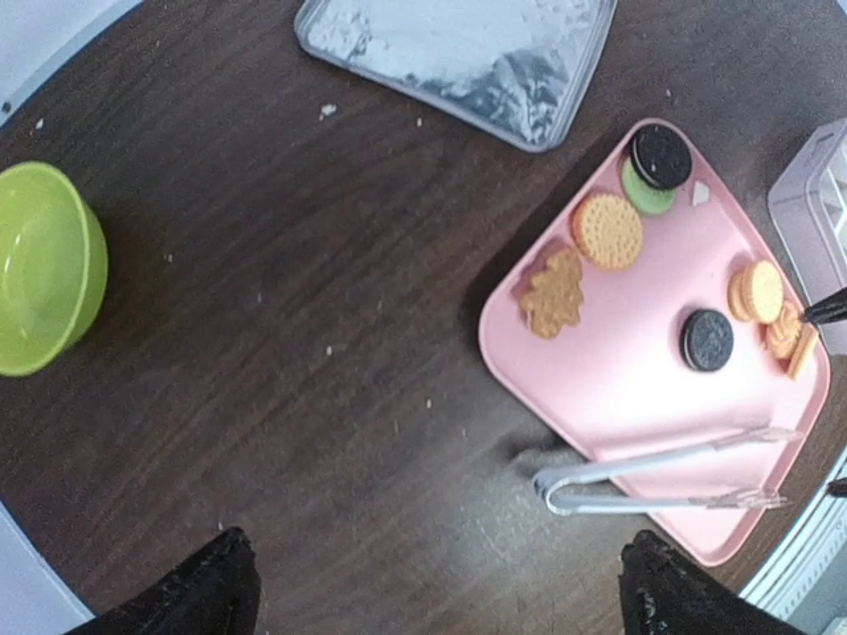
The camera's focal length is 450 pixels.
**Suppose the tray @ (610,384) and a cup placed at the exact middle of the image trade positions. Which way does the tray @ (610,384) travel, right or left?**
left

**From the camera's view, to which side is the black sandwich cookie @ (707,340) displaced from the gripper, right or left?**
right

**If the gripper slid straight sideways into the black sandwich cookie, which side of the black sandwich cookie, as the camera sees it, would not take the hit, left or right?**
right

